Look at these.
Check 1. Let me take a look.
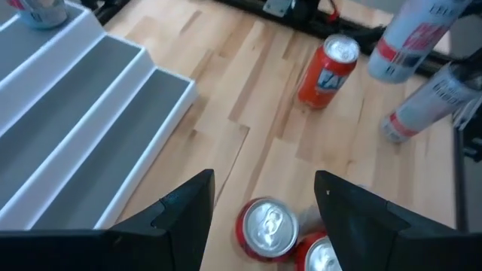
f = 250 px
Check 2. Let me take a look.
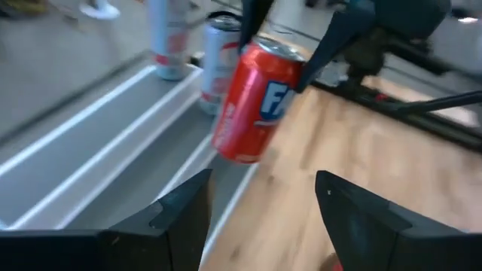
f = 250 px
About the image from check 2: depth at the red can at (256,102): 8.6 in.
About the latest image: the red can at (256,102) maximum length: 4.9 in.
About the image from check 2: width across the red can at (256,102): 2.2 in.
